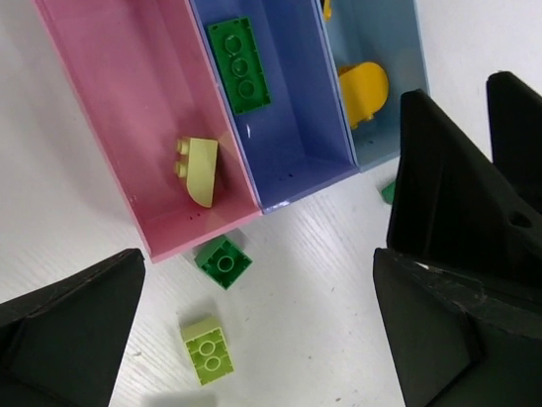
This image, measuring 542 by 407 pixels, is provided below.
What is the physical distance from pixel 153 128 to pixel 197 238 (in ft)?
0.317

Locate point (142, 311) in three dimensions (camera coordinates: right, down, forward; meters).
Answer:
(-0.103, 0.086, 0.307)

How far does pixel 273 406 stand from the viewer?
375 mm

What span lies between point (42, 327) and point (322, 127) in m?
0.231

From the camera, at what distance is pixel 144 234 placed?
0.763 ft

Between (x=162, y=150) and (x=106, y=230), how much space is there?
72 millimetres

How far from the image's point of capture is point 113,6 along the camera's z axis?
0.834 ft

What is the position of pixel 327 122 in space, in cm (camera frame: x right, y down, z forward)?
(4.0, -5.7, 27.3)

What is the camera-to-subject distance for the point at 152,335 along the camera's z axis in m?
0.314

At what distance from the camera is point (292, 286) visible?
0.354 m

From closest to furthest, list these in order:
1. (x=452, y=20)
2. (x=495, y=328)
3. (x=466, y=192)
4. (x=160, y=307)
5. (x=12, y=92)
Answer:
(x=495, y=328) < (x=466, y=192) < (x=12, y=92) < (x=160, y=307) < (x=452, y=20)

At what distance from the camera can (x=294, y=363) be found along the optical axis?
0.374m

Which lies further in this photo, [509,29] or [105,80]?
[509,29]

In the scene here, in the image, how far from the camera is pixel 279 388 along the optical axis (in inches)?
14.69

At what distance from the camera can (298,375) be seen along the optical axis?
378mm

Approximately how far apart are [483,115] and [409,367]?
1.195 ft

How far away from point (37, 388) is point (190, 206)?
0.695ft

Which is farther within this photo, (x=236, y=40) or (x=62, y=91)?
(x=236, y=40)

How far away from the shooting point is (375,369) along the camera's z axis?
0.417 metres

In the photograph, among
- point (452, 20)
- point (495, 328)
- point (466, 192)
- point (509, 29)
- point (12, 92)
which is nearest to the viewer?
point (495, 328)

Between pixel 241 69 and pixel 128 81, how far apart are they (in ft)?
0.263

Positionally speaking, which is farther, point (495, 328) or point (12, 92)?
point (12, 92)

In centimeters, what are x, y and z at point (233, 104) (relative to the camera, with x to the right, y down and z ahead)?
(-2.7, -7.2, 28.6)
